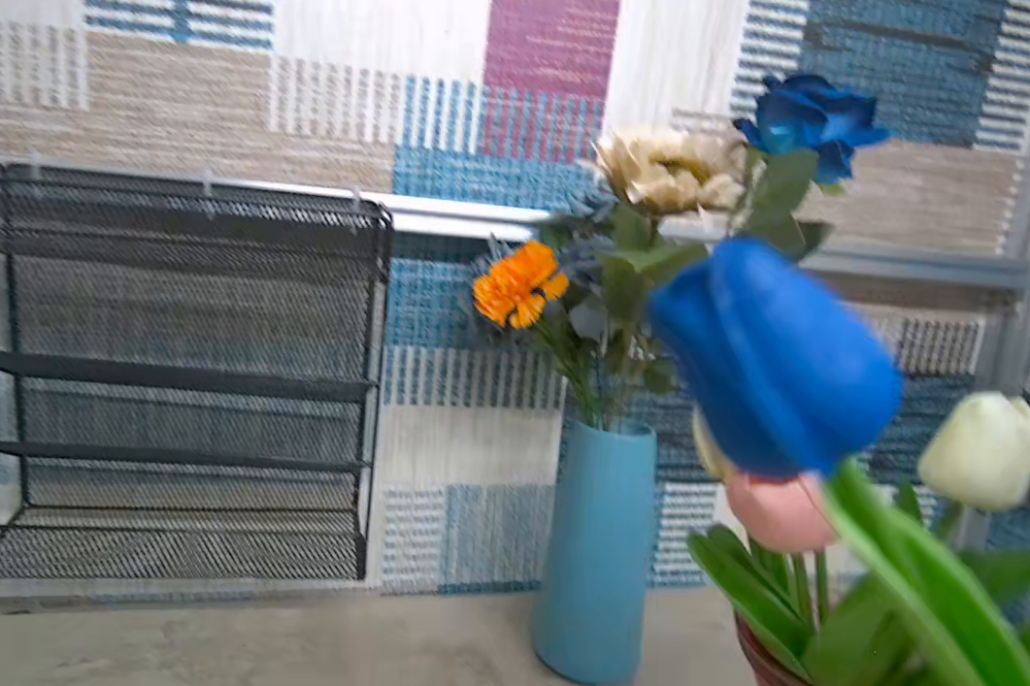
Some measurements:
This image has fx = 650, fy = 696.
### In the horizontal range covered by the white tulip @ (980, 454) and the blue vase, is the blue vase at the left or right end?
left

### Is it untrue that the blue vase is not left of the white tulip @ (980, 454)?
yes

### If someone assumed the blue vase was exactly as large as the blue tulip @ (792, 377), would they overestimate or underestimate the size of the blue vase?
underestimate

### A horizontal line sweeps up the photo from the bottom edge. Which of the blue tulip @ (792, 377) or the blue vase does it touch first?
the blue vase

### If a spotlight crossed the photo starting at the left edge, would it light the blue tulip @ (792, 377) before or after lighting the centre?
after

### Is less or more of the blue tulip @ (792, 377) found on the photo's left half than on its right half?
less

